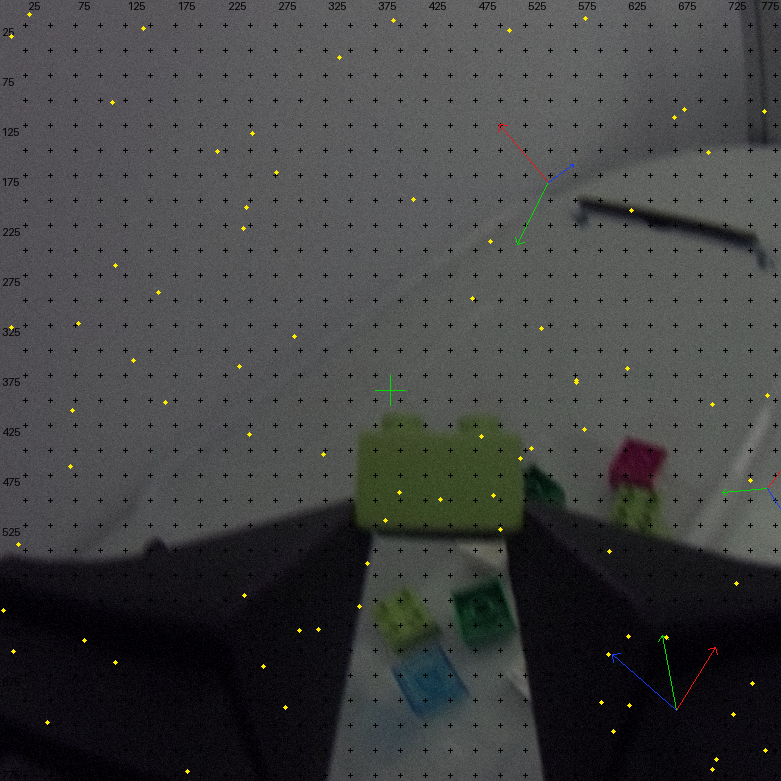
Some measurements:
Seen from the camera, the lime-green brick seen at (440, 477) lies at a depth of 9.3 cm.
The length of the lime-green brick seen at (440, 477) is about 3.0 cm.
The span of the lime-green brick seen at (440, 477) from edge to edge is 1.9 cm.
